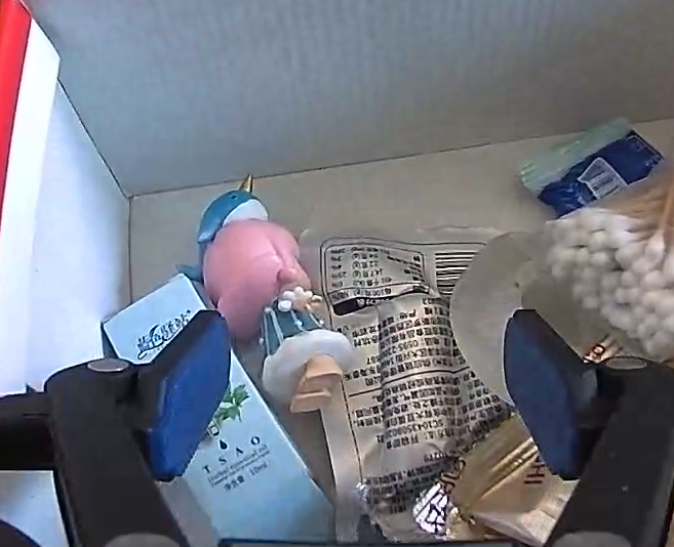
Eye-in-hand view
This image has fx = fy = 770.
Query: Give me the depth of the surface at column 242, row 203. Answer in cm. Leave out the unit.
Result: 24.0
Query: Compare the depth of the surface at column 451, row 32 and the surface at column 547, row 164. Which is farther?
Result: surface at column 547, row 164
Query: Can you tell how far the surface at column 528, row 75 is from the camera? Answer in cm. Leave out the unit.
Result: 23.8
